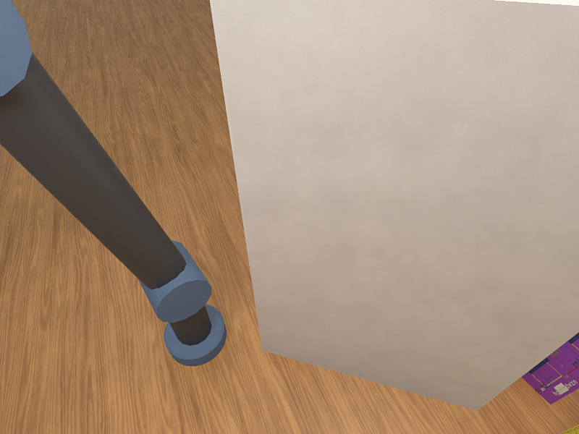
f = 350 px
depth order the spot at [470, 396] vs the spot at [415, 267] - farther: the spot at [470, 396]
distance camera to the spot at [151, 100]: 118.5 cm
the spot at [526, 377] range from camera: 53.8 cm
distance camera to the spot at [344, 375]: 55.0 cm
